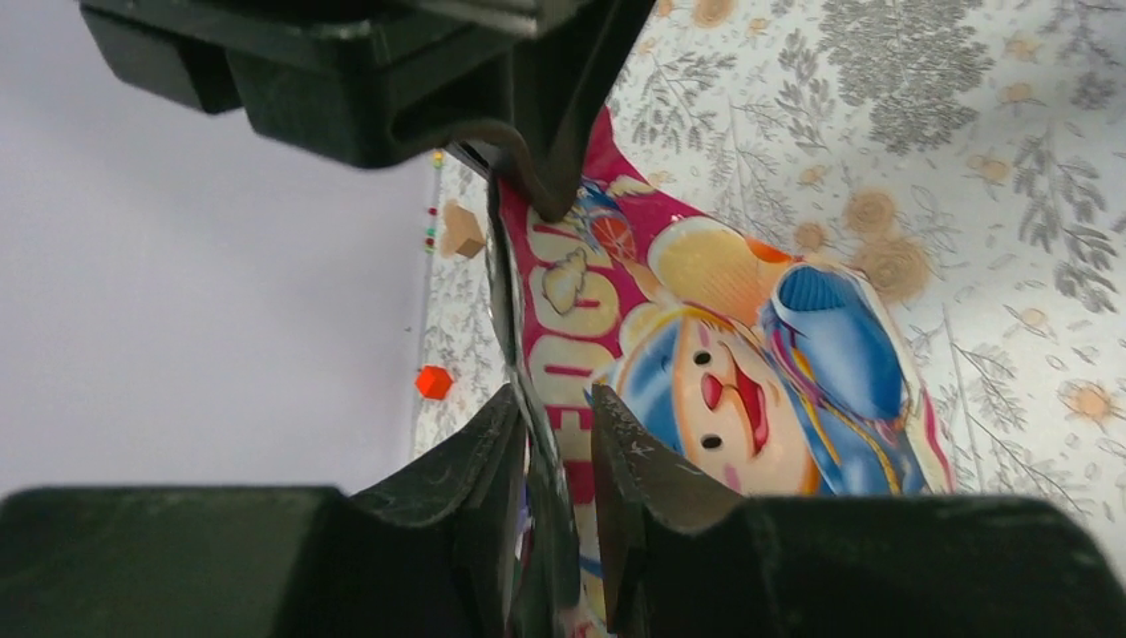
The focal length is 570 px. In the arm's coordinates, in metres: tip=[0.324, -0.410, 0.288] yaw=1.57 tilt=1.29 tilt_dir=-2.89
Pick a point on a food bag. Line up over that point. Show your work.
Food bag: pixel (733, 332)
Going straight down, the gripper lands at: (848, 466)
Gap right in the image ~ 0.019 m (measured in the arm's xy plane; from this camera angle, the point appears left of the landing spot)
Gap up in the image ~ 0.032 m
Image right, in the arm's axes = (cos(yaw), sin(yaw)) = (cos(1.57), sin(1.57)) = (0.001, 1.000)
Image up, in the arm's axes = (-sin(yaw), cos(yaw)) = (-1.000, 0.001)
Move = gap right * image right + gap up * image up = 0.019 * (0.001, 1.000) + 0.032 * (-1.000, 0.001) = (-0.032, 0.019) m
New position = tip + move = (0.324, -0.410) + (-0.032, 0.019) = (0.292, -0.391) m
Distance to move = sqrt((-0.032)**2 + 0.019**2) = 0.037 m
Already lined up (within 0.02 m)? 0.037 >= 0.02, so no
